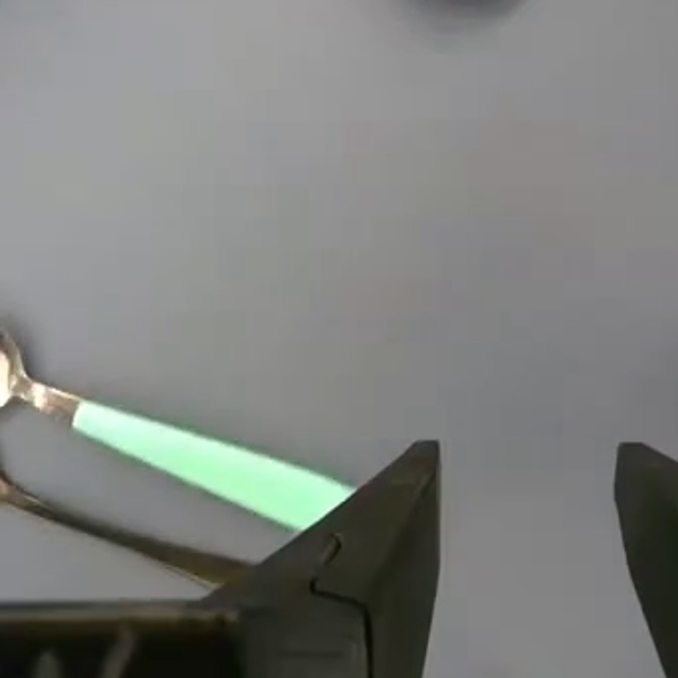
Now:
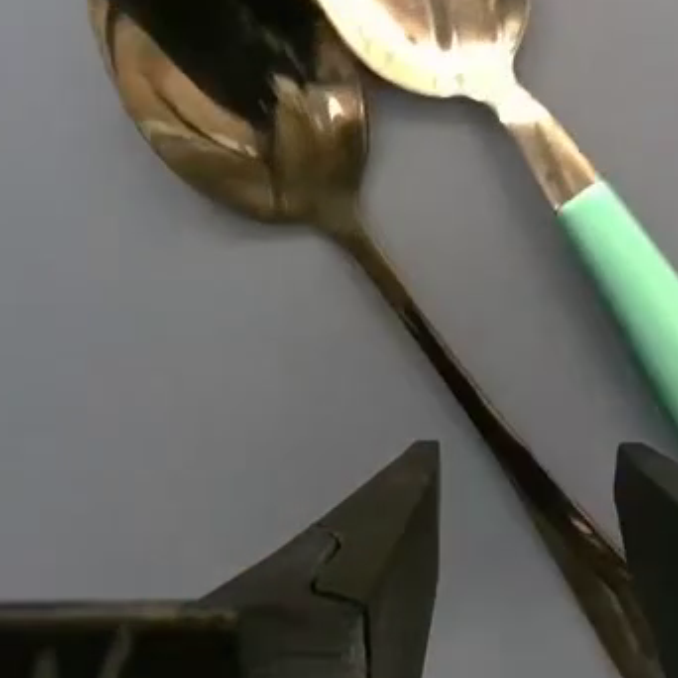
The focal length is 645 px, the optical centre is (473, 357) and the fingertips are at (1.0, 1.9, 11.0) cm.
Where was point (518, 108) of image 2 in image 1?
[36, 392]
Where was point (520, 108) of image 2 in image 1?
[35, 390]
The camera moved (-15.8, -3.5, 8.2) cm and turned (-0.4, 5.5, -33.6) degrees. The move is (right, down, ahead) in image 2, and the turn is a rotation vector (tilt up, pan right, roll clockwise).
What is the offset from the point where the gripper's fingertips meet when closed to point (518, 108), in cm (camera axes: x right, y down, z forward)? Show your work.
Same point in image 1: (36, 392)
Lens distortion: small
Corrected for the turn = (36, 392) rotated by (0.4, -5.5, 33.6) degrees = (2, 106)
Shift in x = 2 - 518 = -516 px
Pixels from centre = 2 - 473 = -471 px
Depth = (focal length * move right - pixels from centre * move ahead) / shift = (645 * (-15.8) - (-471) * 8.2) / (-516) = (-10191 - (-3862.2)) / (-516) = -6328.8 / (-516) = 12.3 cm
Right of the camera = (x - centre x) * depth / focal length = (518 - 473) * 12.3 / 645 = 0.9 cm
Down from the camera = (y - centre y) * depth / focal length = (108 - 357) * 12.3 / 645 = -4.7 cm
From the fingertips = (right, down, depth) - fingertips = (0.9, -4.7, 12.3) - (1.0, 1.9, 11.0) = (-0.1, -6.6, 1.3) cm
Between the fingers? no
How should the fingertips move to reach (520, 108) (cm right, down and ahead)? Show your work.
Same point in image 1: (35, 390)
Lens distortion: small
Corrected for the turn = (35, 390) rotated by (0.4, -5.5, 33.6) degrees = (3, 103)
Shift in x = 3 - 520 = -517 px
Pixels from centre = 3 - 473 = -470 px
Depth = (focal length * move right - pixels from centre * move ahead) / shift = (645 * (-15.8) - (-470) * 8.2) / (-517) = (-10191 - (-3854)) / (-517) = -6337 / (-517) = 12.3 cm
Right of the camera = (x - centre x) * depth / focal length = (520 - 473) * 12.3 / 645 = 0.9 cm
Down from the camera = (y - centre y) * depth / focal length = (108 - 357) * 12.3 / 645 = -4.7 cm
From the fingertips = (right, down, depth) - fingertips = (0.9, -4.7, 12.3) - (1.0, 1.9, 11.0) = (-0.1, -6.6, 1.3) cm
Between the fingers? no
